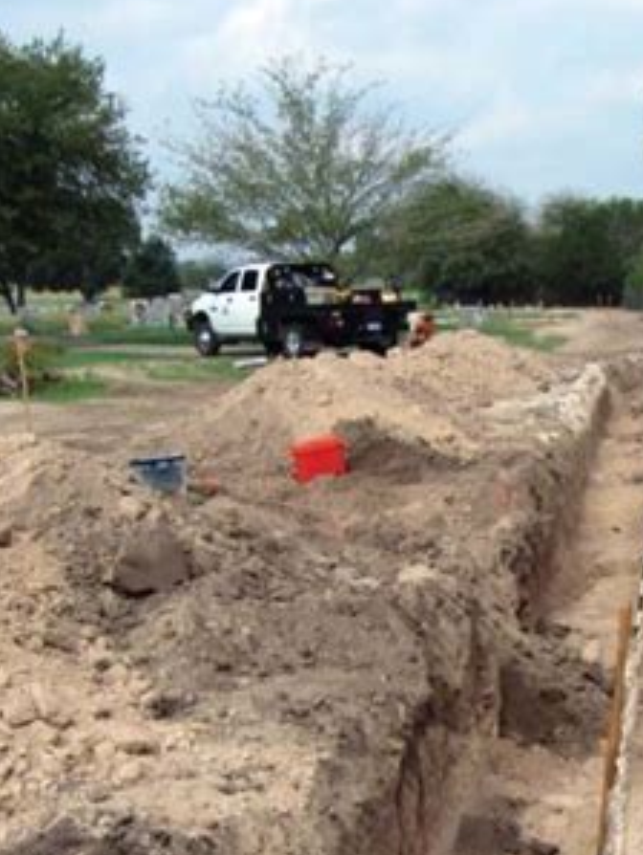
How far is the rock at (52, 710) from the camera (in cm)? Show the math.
Edge pixels: (28, 694), (75, 724)
True size ≈ 20.9 cm
Apparent size = √((75 - 28)² + (724 - 694)²) = 56 px
Focal length ≈ 1490 px
Distance from the camera = focal length × true size / apparent size = 1490 × 20.9 / 56 = 556.1 cm
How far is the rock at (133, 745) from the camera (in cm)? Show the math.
Edge pixels: (114, 742), (158, 746)
True size ≈ 16.0 cm
Apparent size = √((158 - 114)² + (746 - 742)²) = 44 px
Distance from the camera = focal length × true size / apparent size = 1490 × 16.0 / 44 = 541.8 cm
